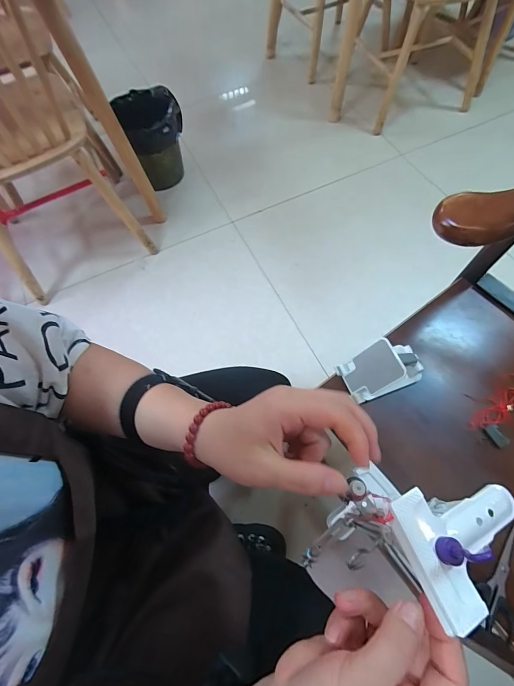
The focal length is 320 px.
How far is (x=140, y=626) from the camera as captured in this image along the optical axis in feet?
1.245

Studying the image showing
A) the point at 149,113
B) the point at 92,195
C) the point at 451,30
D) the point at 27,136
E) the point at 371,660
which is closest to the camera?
the point at 371,660

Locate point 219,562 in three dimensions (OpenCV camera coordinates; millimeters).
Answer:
(-49, 282, 408)

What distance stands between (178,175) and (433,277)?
105.8cm

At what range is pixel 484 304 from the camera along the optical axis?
570 mm

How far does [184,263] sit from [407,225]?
82.3cm

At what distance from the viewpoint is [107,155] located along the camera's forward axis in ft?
4.190

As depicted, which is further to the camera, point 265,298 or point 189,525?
point 265,298

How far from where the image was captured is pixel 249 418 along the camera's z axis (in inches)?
9.47

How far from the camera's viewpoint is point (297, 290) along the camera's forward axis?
106.2 centimetres

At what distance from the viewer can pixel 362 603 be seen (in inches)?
8.59

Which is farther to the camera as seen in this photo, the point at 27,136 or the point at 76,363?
the point at 27,136

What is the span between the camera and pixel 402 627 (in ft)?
0.628

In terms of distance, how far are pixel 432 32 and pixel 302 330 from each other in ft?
6.280

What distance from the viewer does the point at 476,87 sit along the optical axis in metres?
1.462

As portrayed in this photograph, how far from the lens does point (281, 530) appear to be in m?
0.788

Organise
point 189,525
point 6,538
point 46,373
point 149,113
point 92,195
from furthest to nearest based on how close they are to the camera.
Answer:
point 92,195
point 149,113
point 189,525
point 46,373
point 6,538

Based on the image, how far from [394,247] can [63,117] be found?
108.0 centimetres

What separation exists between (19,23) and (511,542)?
47.32 inches

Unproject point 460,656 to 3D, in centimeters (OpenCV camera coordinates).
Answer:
(12.7, 19.6, 19.8)

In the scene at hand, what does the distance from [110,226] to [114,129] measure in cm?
40.4

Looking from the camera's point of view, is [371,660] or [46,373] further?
[46,373]

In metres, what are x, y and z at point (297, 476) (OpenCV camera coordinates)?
(0.028, 0.092, 0.219)
